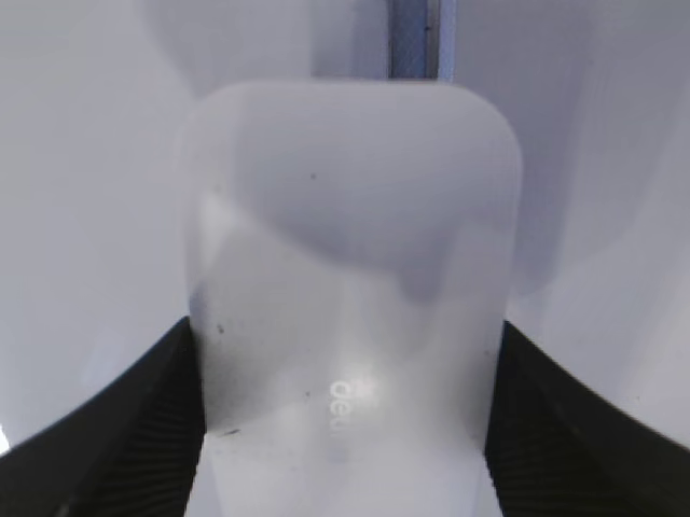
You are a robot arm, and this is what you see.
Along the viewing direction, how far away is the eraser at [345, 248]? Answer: 10.3 cm
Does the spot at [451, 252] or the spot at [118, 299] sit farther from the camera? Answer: the spot at [118, 299]
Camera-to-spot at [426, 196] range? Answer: 10.1 cm
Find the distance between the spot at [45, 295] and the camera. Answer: 17.0 cm
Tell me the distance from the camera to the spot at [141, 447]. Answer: 8.1 cm
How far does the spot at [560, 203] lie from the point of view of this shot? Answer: 18.3 cm
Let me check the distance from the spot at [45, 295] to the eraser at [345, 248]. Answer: 11.8 cm
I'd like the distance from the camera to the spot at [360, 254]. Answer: 10.4 cm
